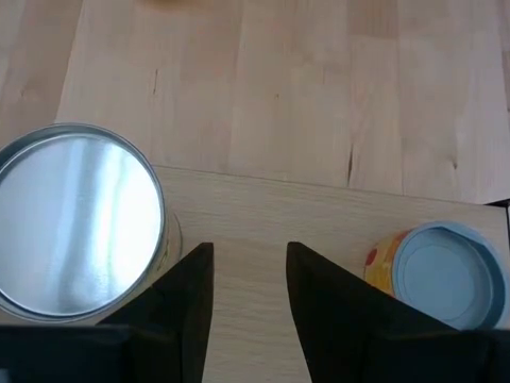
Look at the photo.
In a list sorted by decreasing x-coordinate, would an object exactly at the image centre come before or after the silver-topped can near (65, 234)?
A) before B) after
A
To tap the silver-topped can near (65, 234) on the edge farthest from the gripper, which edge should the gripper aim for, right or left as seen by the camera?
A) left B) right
A
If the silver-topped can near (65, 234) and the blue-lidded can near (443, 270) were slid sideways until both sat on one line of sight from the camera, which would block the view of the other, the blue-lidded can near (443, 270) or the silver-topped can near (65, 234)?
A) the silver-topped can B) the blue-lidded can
A
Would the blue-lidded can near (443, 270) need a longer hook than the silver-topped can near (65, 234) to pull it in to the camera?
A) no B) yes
B
